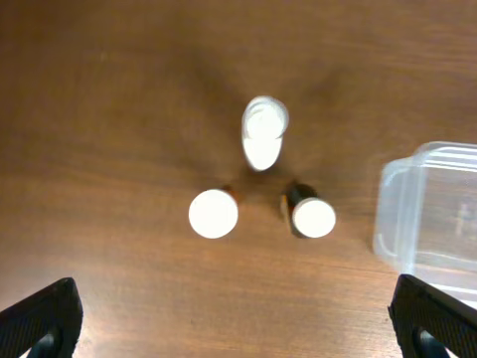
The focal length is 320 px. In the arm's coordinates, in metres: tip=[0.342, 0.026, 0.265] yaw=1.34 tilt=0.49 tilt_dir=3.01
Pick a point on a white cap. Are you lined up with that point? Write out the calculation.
White cap: pixel (213, 207)
Where the gripper would land: (249, 216)
Gap right in the image ~ -0.026 m
Gap up in the image ~ 0.018 m
Image right, in the arm's axes = (cos(yaw), sin(yaw)) = (cos(1.34), sin(1.34)) = (0.229, 0.973)
Image up, in the arm's axes = (-sin(yaw), cos(yaw)) = (-0.973, 0.229)
Move = gap right * image right + gap up * image up = -0.026 * (0.229, 0.973) + 0.018 * (-0.973, 0.229) = (-0.023, -0.021) m
New position = tip + move = (0.342, 0.026) + (-0.023, -0.021) = (0.319, 0.005) m
Length of the move = sqrt((-0.023)**2 + (-0.021)**2) = 0.031 m
Lined up (within 0.02 m)? 0.031 >= 0.02, so no
